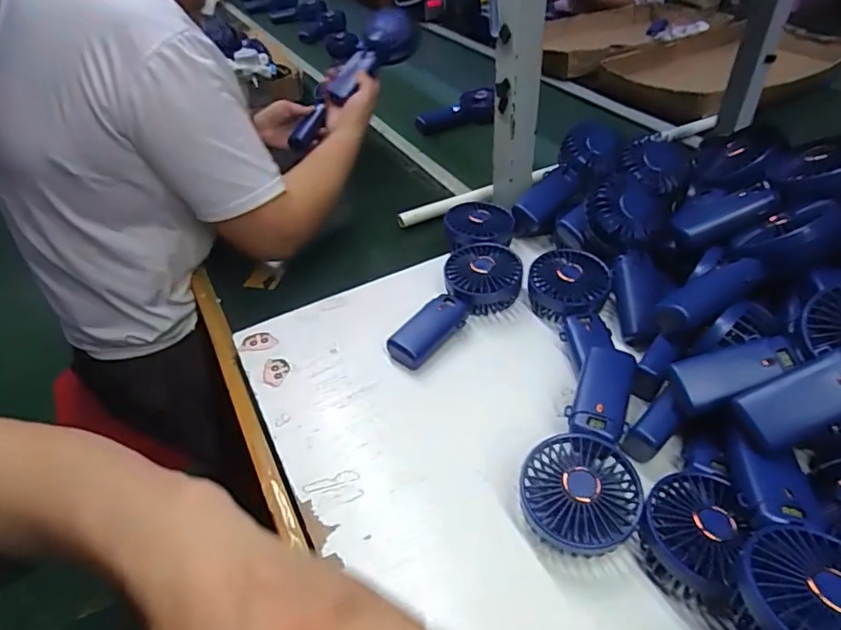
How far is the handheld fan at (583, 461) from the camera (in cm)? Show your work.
Edges: (591, 348), (603, 554)
Physical span ≈ 16.7 cm
Span in the image = √((603 − 591)² + (554 − 348)²) = 206 px
Focal length ≈ 540 px
Distance = focal length × physical span / span in the image = 540 × 16.7 / 206 = 43.8 cm
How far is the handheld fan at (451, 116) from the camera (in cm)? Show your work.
Edges: (415, 120), (494, 103)
Physical span ≈ 16.2 cm
Span in the image = √((494 − 415)² + (120 − 103)²) = 81 px
Distance = focal length × physical span / span in the image = 540 × 16.2 / 81 = 108.0 cm
